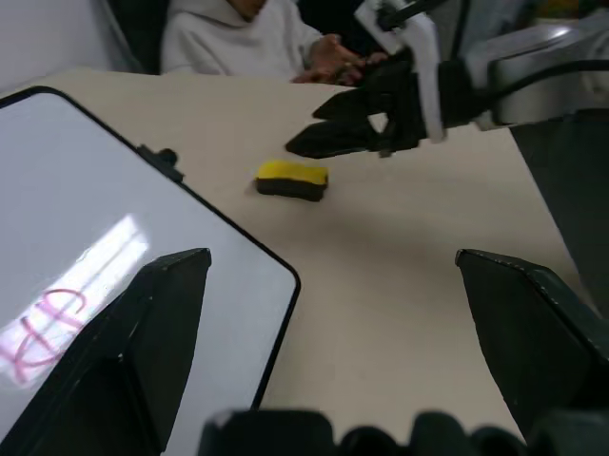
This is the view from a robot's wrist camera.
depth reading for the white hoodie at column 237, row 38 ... 0.829 metres
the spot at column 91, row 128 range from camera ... 0.224 metres
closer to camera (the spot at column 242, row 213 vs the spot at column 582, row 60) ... the spot at column 582, row 60
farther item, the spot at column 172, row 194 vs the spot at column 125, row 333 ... the spot at column 172, row 194
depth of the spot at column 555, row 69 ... 0.227 metres
